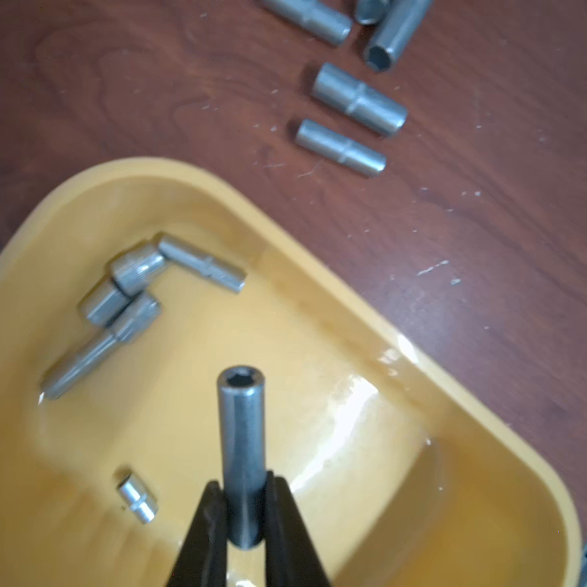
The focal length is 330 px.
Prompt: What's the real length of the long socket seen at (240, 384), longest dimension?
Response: 4.5 centimeters

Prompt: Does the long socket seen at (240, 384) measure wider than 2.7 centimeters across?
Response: nope

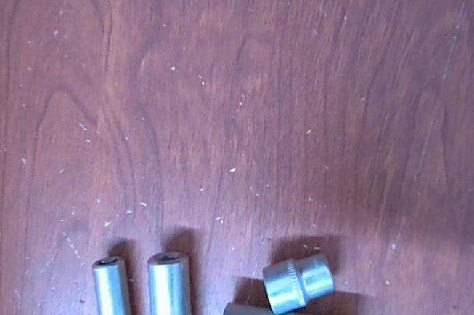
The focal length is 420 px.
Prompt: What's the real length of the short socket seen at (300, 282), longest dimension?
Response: 2.2 centimeters

